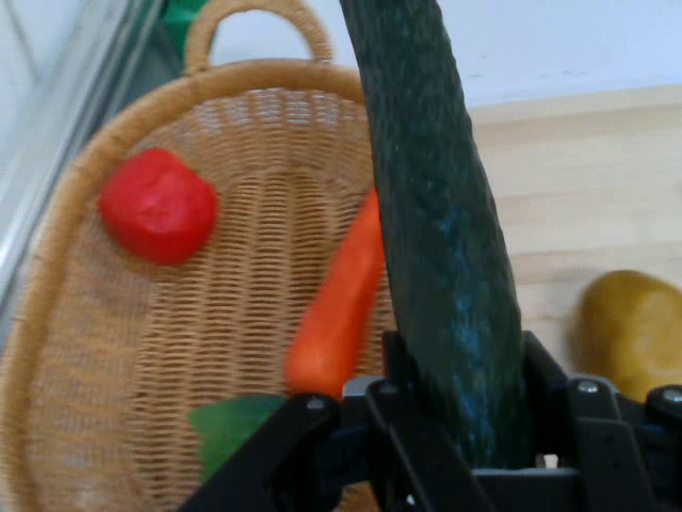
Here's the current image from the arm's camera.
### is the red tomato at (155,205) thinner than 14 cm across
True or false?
True

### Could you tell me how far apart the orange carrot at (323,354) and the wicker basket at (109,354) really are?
Between the orange carrot at (323,354) and the wicker basket at (109,354), the distance is 15.8 cm.

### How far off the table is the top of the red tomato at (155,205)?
The top of the red tomato at (155,205) is 7.9 cm above the table.

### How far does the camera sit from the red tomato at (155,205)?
The camera sees the red tomato at (155,205) at a depth of 42.8 cm.

